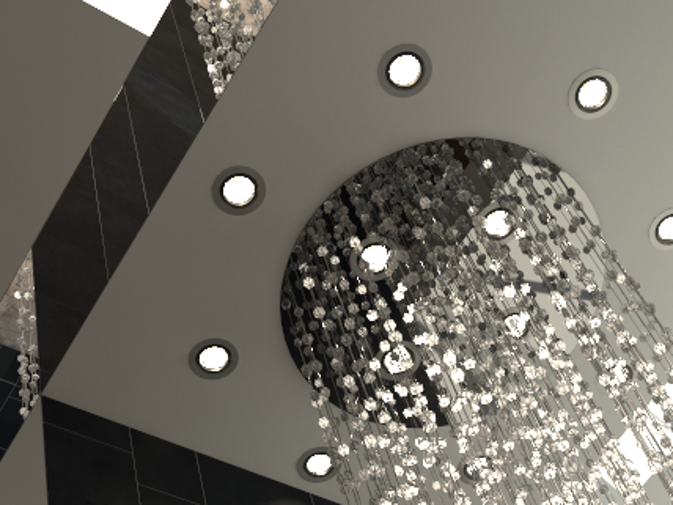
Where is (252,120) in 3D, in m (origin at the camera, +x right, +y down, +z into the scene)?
(-0.28, -0.44, 4.81)

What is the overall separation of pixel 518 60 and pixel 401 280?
2.98 ft

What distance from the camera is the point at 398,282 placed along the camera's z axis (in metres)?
5.24

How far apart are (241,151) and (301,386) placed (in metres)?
1.04

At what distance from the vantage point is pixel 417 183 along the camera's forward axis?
199 inches

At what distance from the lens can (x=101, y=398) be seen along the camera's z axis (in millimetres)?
5257

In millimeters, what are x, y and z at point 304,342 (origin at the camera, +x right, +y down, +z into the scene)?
(-114, 325, 4890)

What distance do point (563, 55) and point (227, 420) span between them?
6.26 feet

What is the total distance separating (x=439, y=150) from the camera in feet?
16.4

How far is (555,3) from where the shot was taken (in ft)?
15.8

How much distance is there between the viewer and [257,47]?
4.69m

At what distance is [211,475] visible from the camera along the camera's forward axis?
5.38 metres

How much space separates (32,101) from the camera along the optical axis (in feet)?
15.2

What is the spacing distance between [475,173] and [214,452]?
1.54 metres

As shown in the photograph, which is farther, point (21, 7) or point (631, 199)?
point (631, 199)

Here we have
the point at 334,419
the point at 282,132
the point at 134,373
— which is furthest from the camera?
the point at 134,373

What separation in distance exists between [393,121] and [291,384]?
45.4 inches

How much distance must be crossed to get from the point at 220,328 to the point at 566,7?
1710 mm

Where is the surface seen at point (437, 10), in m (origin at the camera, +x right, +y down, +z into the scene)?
(0.35, -0.80, 4.74)

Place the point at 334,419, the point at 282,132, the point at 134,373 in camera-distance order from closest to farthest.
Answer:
the point at 334,419, the point at 282,132, the point at 134,373

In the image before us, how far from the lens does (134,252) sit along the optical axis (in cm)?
497

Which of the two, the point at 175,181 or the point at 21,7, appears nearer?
the point at 21,7

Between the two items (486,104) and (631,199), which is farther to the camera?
(631,199)
